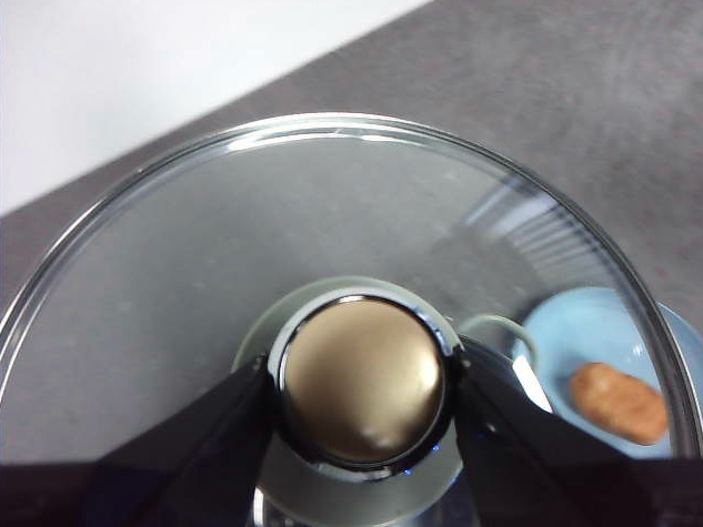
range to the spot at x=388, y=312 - 4.6 inches
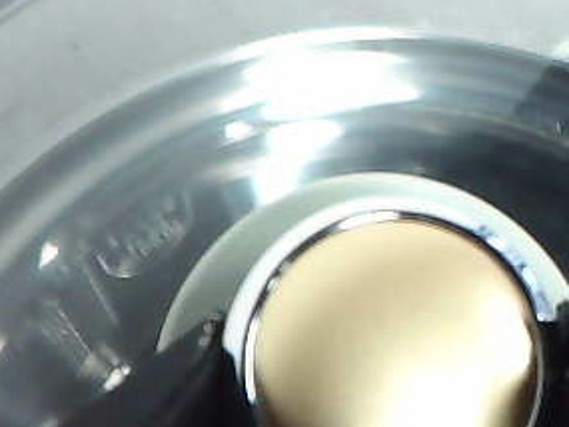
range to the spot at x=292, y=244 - 4.7 inches
